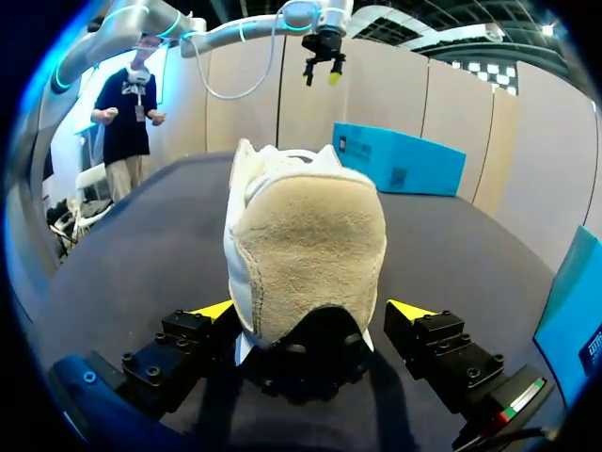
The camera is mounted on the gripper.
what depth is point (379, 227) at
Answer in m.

0.07 m

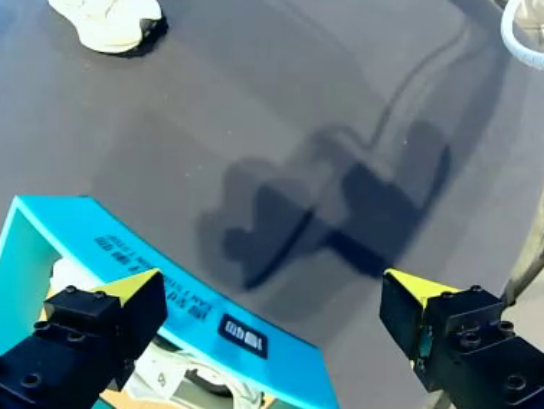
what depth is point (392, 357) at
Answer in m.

0.37 m

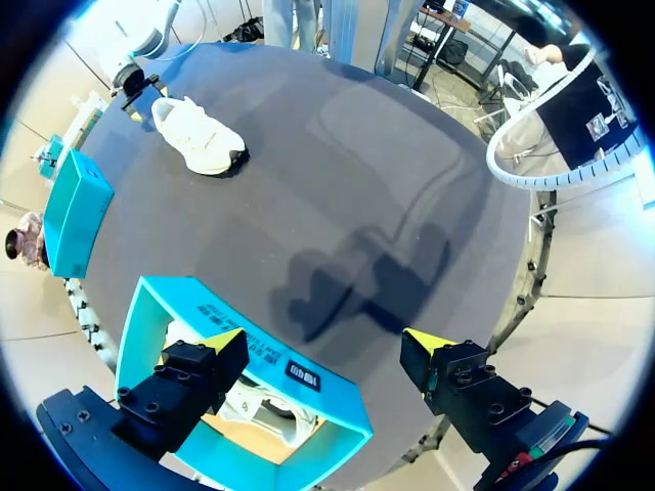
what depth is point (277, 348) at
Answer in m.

0.31 m

